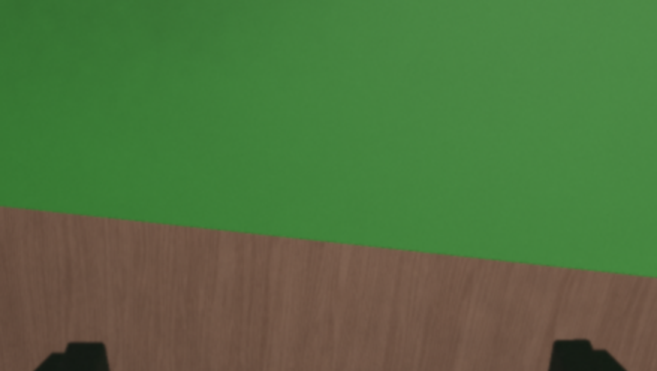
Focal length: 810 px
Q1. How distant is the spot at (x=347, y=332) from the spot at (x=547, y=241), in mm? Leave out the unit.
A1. 1096

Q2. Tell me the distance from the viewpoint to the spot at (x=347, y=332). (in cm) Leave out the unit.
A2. 147.4

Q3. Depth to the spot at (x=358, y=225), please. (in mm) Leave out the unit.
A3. 408

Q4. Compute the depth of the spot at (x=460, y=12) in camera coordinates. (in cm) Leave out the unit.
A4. 35.2

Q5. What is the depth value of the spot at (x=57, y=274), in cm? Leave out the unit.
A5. 144.1

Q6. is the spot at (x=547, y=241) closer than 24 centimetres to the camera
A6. no

